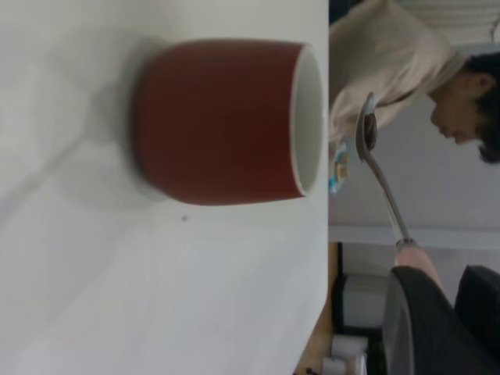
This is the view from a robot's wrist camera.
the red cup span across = 11.4 centimetres.
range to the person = 95.3 centimetres.
